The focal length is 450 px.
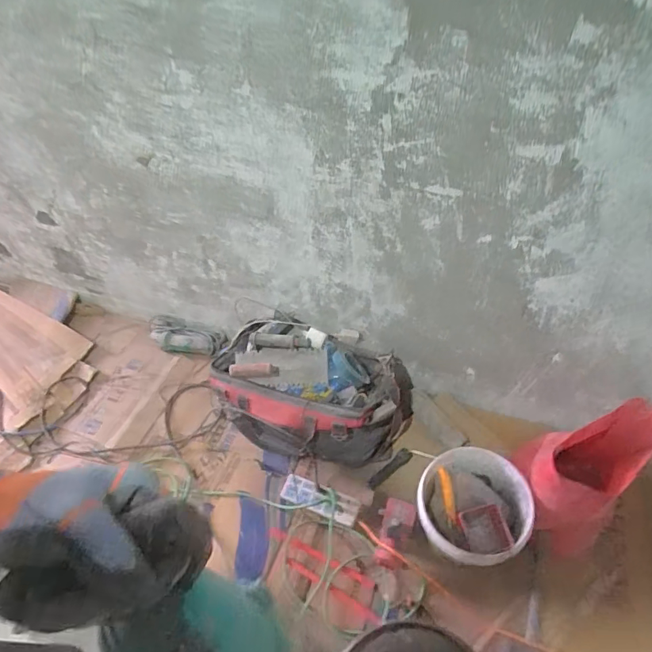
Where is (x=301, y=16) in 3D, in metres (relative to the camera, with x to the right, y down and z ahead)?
(-0.042, -0.537, 0.788)

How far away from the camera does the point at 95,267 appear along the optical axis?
1592mm

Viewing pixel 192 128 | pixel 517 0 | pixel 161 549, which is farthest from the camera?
pixel 192 128

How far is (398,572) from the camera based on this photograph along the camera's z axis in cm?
112.1

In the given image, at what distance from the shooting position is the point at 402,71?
76.7 centimetres

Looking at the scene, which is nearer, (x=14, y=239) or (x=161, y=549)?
(x=161, y=549)

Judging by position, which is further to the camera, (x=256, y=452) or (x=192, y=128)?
(x=256, y=452)

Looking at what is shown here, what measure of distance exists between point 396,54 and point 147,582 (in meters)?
0.808

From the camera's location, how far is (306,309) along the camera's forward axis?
137.4 centimetres

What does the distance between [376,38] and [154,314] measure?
1.216m

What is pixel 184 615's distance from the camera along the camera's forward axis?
296mm

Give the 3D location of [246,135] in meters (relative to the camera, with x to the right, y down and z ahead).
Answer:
(-0.177, -0.421, 1.006)

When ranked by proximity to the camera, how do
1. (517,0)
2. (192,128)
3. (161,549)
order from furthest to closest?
(192,128) → (517,0) → (161,549)

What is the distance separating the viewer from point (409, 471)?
128.7 centimetres

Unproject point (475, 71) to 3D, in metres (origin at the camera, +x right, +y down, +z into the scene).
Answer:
(0.240, -0.410, 0.730)

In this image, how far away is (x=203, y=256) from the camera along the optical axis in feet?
4.569

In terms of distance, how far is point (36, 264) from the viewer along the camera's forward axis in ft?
5.597

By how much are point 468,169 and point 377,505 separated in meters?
0.895

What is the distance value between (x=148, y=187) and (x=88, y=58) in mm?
319

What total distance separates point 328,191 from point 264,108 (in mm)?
220

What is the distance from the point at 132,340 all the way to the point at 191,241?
1.750 ft

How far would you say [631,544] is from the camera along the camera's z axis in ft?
3.742
